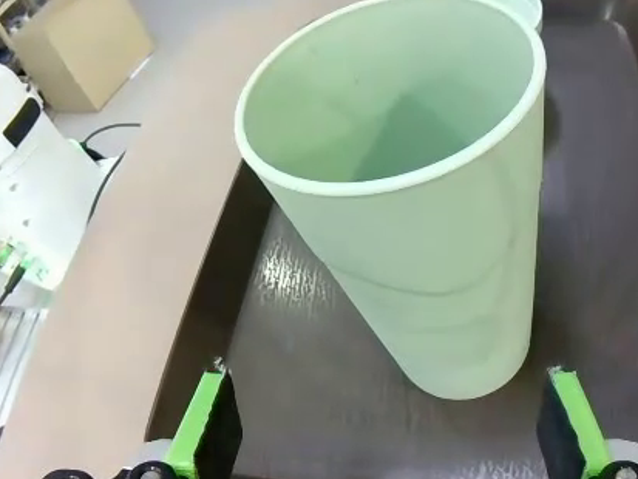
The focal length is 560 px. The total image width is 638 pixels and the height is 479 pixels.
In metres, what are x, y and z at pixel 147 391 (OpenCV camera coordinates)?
(-0.103, 0.090, 0.315)

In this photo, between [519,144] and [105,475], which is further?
[105,475]

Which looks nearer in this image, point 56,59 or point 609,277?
point 609,277

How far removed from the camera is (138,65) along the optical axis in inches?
103.96

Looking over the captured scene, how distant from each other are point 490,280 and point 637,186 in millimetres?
180

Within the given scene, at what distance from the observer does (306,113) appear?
0.18 metres

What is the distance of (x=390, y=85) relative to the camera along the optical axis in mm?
193

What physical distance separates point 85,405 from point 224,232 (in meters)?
0.14

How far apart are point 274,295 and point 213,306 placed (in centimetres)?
3.5

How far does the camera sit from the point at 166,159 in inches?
17.87

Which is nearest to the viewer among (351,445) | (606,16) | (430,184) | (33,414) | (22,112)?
(430,184)

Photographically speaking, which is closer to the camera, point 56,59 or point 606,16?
point 606,16

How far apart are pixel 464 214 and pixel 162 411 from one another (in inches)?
8.11

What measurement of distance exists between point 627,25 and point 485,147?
0.34m

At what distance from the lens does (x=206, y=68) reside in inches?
20.82

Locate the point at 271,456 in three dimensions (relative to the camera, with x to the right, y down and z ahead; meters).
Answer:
(-0.025, 0.106, 0.260)

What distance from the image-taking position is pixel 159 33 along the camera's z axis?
2857 millimetres

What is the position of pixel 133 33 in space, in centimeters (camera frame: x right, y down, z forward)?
(-93.8, -100.4, 255.6)

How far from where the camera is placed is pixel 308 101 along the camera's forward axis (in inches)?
7.18

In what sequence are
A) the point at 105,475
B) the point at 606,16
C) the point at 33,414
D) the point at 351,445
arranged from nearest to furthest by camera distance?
1. the point at 351,445
2. the point at 105,475
3. the point at 33,414
4. the point at 606,16

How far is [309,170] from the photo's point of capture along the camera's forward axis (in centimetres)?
18.8

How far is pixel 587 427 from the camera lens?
0.10 meters
